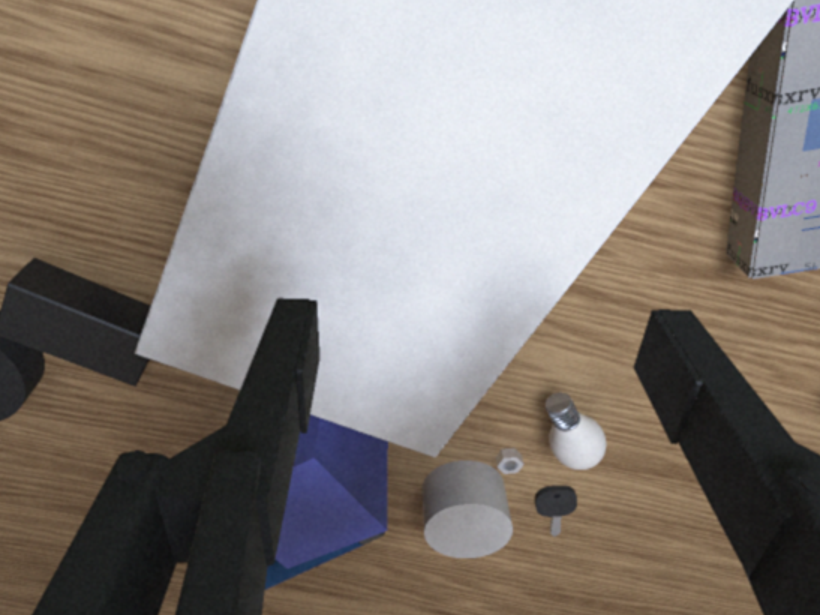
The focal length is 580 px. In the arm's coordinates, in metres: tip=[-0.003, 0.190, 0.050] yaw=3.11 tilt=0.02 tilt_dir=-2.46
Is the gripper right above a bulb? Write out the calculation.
Bulb: at (574, 434)
Where the gripper would land: (452, 202)
Gap right in the picture ≈ 0.074 m
Gap up in the picture ≈ -0.141 m
Picture right, in the arm's axes = (cos(yaw), sin(yaw)) = (cos(3.11), sin(3.11)) = (-1.000, 0.032)
Picture up, in the arm's axes = (-sin(yaw), cos(yaw)) = (-0.032, -1.000)
Move = gap right × picture right + gap up × picture up = 0.074 × (-1.000, 0.032) + (-0.141) × (-0.032, -1.000) = (-0.069, 0.143) m
Goal = tip + move = (-0.003, 0.190) + (-0.069, 0.143) = (-0.072, 0.333) m
Distance to move = √((-0.069)² + 0.143²) = 0.159 m
Lined up (within 0.02 m)? 0.159 ≥ 0.02, so no
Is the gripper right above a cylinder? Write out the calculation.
Cylinder: at (465, 510)
Where the gripper would land: (452, 202)
Gap right in the picture ≈ 0.024 m
Gap up in the picture ≈ -0.193 m
Picture right, in the arm's axes = (cos(yaw), sin(yaw)) = (cos(3.11), sin(3.11)) = (-1.000, 0.032)
Picture up, in the arm's axes = (-sin(yaw), cos(yaw)) = (-0.032, -1.000)
Move = gap right × picture right + gap up × picture up = 0.024 × (-1.000, 0.032) + (-0.193) × (-0.032, -1.000) = (-0.018, 0.194) m
Goal = tip + move = (-0.003, 0.190) + (-0.018, 0.194) = (-0.021, 0.384) m
Distance to move = √((-0.018)² + 0.194²) = 0.195 m
Lined up (within 0.02 m)? 0.195 ≥ 0.02, so no
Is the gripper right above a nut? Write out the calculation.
Nut: at (508, 461)
Where the gripper would land: (452, 202)
Gap right in the picture ≈ 0.052 m
Gap up in the picture ≈ -0.187 m
Picture right, in the arm's axes = (cos(yaw), sin(yaw)) = (cos(3.11), sin(3.11)) = (-1.000, 0.032)
Picture up, in the arm's axes = (-sin(yaw), cos(yaw)) = (-0.032, -1.000)
Move = gap right × picture right + gap up × picture up = 0.052 × (-1.000, 0.032) + (-0.187) × (-0.032, -1.000) = (-0.046, 0.189) m
Goal = tip + move = (-0.003, 0.190) + (-0.046, 0.189) = (-0.049, 0.379) m
Distance to move = √((-0.046)² + 0.189²) = 0.195 m
Lined up (within 0.02 m)? 0.195 ≥ 0.02, so no
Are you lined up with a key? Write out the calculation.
Key: at (555, 504)
Where the gripper would land: (452, 202)
Gap right in the picture ≈ 0.083 m
Gap up in the picture ≈ -0.220 m
Picture right, in the arm's axes = (cos(yaw), sin(yaw)) = (cos(3.11), sin(3.11)) = (-1.000, 0.032)
Picture up, in the arm's axes = (-sin(yaw), cos(yaw)) = (-0.032, -1.000)
Move = gap right × picture right + gap up × picture up = 0.083 × (-1.000, 0.032) + (-0.220) × (-0.032, -1.000) = (-0.076, 0.223) m
Goal = tip + move = (-0.003, 0.190) + (-0.076, 0.223) = (-0.079, 0.413) m
Distance to move = √((-0.076)² + 0.223²) = 0.236 m
Lined up (within 0.02 m)? 0.236 ≥ 0.02, so no
